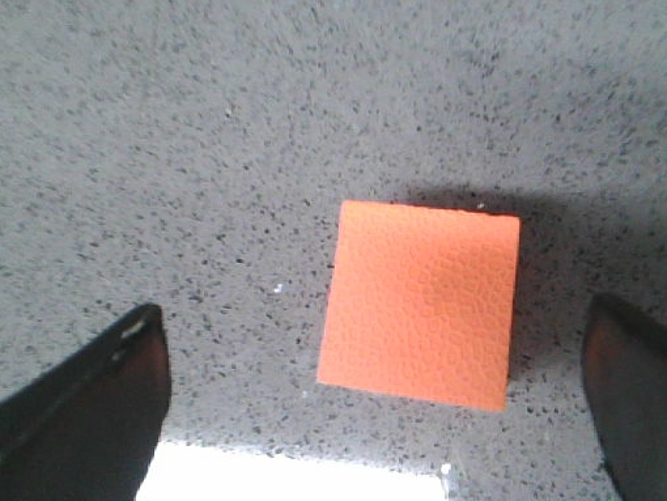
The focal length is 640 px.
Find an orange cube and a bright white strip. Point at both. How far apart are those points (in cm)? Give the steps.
Orange cube: pixel (420, 301), depth: about 20.8 cm
Bright white strip: pixel (292, 478), depth: about 26.0 cm
Offset across the image: about 9.4 cm
Depth offset = 26.0 - 20.8 = 5.2 cm
Distance = sqrt(offset across the image^2 + depth offset^2) = sqrt(9.4^2 + 5.2^2) = 10.7 cm
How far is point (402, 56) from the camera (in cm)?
29.6
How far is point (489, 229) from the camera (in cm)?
21.0
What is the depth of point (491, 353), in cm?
20.0
